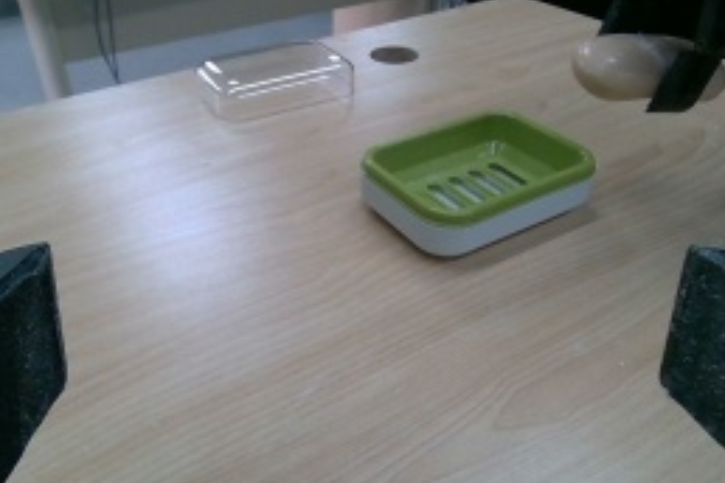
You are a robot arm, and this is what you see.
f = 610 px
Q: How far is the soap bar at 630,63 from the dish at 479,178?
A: 10.7 centimetres or so.
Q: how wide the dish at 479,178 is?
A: My estimate is 13.6 centimetres.
